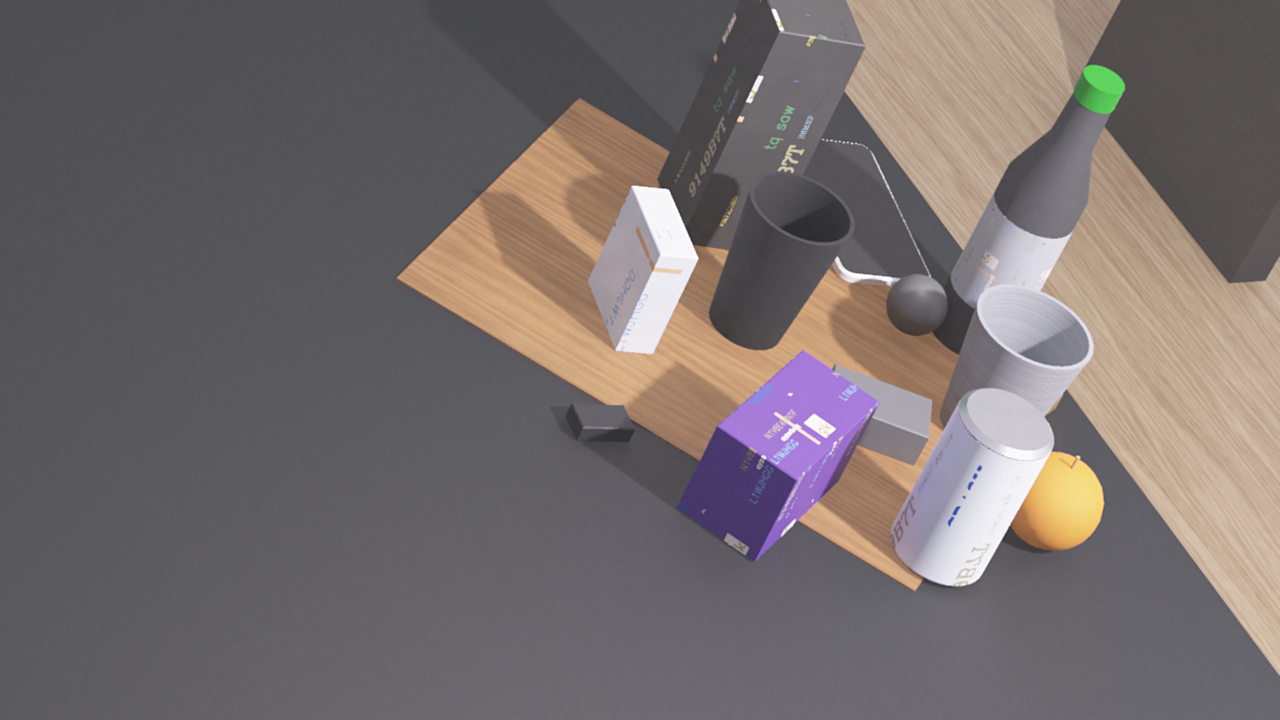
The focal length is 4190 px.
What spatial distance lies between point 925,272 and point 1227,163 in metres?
1.418

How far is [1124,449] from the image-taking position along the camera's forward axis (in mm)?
4043

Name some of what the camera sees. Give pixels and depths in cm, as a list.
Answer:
- phone (874, 213): 300.2 cm

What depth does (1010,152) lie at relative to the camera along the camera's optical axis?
4.373 meters

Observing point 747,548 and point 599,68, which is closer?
point 747,548

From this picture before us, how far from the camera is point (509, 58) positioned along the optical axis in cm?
300.1

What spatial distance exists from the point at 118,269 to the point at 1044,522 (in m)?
0.625

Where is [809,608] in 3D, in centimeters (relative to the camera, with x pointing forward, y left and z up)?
(265.4, -10.7, -15.7)

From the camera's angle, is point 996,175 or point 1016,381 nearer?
point 1016,381

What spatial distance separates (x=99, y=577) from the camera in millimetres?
2440

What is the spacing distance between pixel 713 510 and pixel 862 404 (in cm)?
12.5

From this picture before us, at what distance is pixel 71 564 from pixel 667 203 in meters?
0.534

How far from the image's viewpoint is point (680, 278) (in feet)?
9.026

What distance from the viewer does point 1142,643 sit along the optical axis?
275.1 centimetres

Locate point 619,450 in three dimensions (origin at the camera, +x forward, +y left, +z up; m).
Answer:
(2.705, 0.013, -0.058)

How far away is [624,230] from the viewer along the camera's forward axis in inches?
109.58

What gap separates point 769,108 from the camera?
111.60 inches

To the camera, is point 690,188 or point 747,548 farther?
point 690,188
